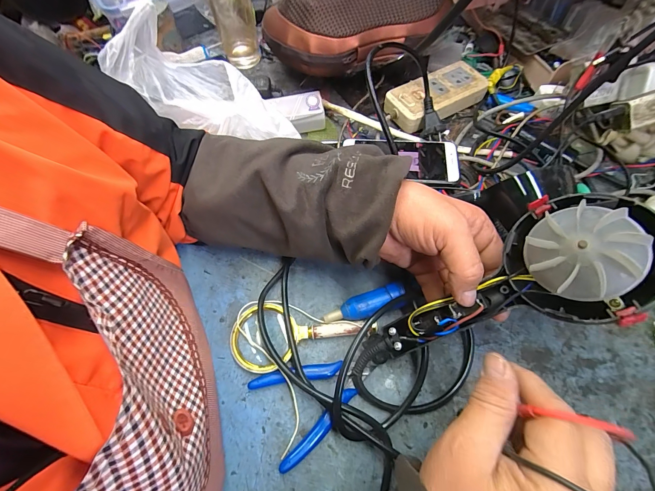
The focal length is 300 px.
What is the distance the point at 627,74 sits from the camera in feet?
1.208

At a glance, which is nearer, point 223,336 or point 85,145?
point 85,145

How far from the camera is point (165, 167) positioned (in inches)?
10.69

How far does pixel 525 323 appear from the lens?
12.81 inches

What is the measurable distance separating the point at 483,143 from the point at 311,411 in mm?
415

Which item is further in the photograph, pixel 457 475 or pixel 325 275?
pixel 325 275

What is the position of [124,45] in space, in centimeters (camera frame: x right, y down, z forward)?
(-21.2, -20.9, 31.2)

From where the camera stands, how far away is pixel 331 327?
12.21 inches

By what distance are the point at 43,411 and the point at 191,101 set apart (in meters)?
0.329

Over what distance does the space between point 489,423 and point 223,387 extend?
0.233 meters

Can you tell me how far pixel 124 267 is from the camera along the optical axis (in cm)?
20.8

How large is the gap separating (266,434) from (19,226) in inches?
9.62

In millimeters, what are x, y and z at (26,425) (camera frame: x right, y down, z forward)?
(-129, 77, 129)

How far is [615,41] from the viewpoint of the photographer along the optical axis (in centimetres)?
34.1

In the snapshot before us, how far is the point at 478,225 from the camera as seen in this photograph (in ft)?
0.810

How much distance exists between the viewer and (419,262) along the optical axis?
11.36 inches

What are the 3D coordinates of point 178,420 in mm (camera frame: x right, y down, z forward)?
(-96, 114, 194)

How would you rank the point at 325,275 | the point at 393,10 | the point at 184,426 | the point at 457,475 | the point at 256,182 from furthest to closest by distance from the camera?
the point at 393,10 → the point at 325,275 → the point at 256,182 → the point at 184,426 → the point at 457,475

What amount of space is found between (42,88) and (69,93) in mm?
16

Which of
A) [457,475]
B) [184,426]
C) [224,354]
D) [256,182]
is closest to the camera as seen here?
[457,475]

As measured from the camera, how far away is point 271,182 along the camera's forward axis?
0.260 m

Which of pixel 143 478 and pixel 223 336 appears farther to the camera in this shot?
pixel 223 336

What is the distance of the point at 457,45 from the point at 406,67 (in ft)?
0.410
